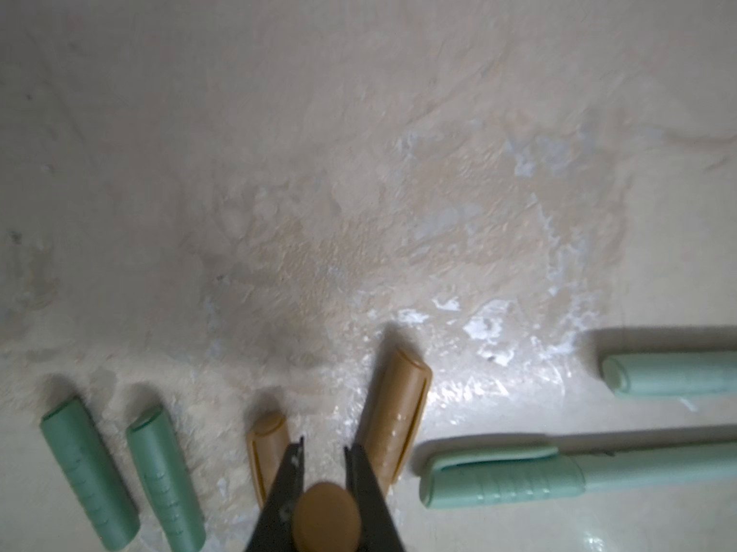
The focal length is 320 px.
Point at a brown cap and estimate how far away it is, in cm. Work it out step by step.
Location: (325, 520)
Opposite edges: (292, 529), (361, 529)
Size in pixels = 361 − 292 = 69 px
Physical size ≈ 1.3 cm
Distance = focal length × physical size / size in pixels = 320 × 1.3 / 69 = 6.0 cm
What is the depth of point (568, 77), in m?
0.095
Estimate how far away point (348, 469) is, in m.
0.086
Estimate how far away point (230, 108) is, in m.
0.096
